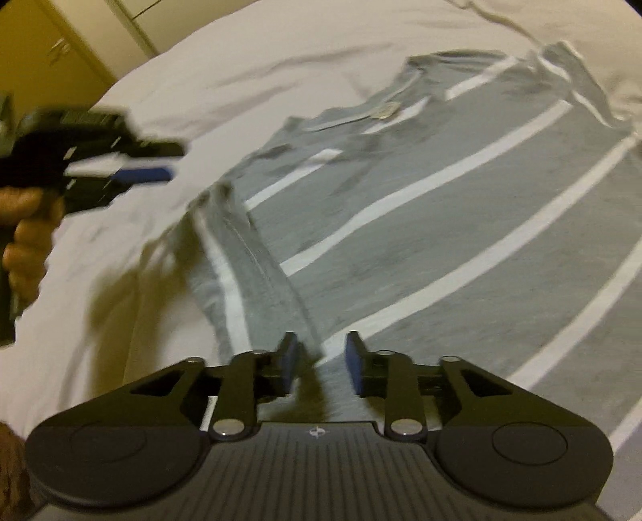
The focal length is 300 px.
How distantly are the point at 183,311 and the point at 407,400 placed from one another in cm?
17.7

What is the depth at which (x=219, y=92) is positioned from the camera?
0.990 feet

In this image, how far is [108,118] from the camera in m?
0.15

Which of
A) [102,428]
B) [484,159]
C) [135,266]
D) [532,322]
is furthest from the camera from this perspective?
[135,266]

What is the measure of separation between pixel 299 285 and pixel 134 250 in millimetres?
176

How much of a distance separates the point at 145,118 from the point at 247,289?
334 mm

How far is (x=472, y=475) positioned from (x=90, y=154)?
26.2 cm

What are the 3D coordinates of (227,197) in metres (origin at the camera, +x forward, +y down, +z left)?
(0.225, -0.060, 0.070)

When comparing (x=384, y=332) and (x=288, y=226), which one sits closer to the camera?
(x=384, y=332)

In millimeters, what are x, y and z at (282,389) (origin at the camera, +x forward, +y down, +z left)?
(89, 37, 10)

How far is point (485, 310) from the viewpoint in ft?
0.44

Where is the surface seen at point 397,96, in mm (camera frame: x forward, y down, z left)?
(221, -154, -71)

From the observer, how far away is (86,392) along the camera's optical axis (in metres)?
0.20

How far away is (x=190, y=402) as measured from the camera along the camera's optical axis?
0.07 metres

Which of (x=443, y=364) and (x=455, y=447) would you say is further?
(x=443, y=364)

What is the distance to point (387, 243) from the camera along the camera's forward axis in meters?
0.17

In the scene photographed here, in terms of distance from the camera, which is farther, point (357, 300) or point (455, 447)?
point (357, 300)

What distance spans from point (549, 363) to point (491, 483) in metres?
0.11

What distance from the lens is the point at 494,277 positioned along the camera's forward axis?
0.461 ft

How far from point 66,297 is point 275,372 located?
308 millimetres

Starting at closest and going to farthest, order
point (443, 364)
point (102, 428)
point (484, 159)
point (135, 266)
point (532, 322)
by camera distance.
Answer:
1. point (102, 428)
2. point (443, 364)
3. point (532, 322)
4. point (484, 159)
5. point (135, 266)

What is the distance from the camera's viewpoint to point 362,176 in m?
0.20

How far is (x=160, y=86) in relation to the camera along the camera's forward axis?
0.36 m
